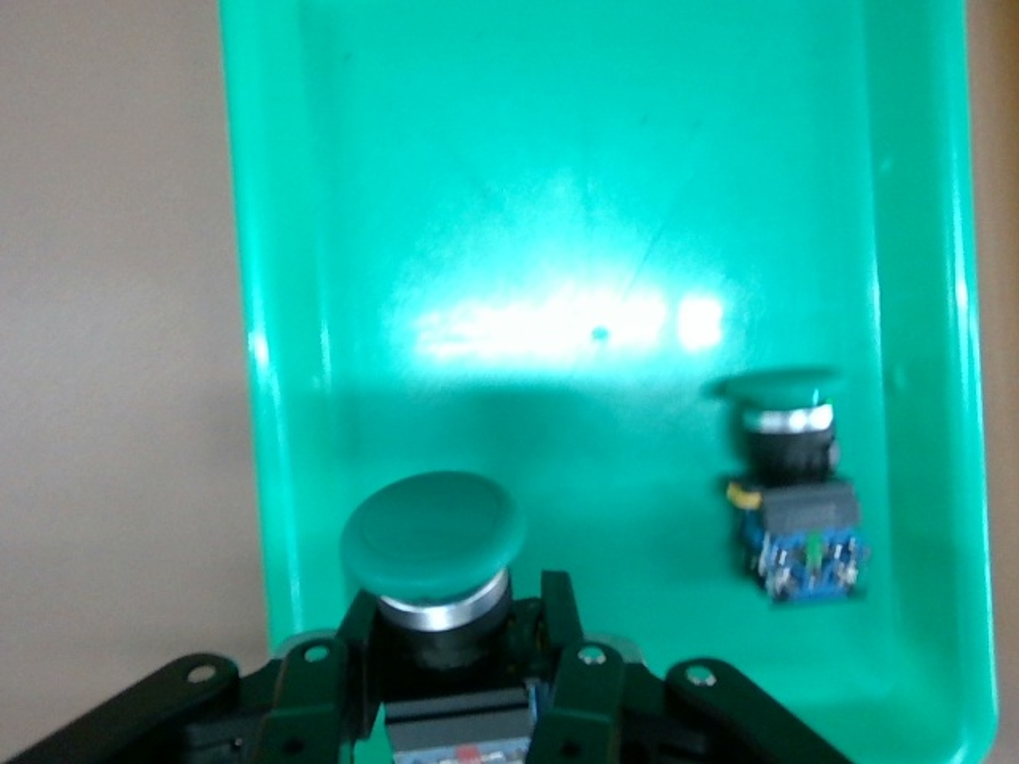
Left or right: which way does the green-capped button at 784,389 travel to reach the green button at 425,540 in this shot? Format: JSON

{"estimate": "left"}

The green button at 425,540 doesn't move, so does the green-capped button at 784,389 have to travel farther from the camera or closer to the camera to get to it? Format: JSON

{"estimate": "closer"}

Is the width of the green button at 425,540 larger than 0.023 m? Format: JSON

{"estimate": true}

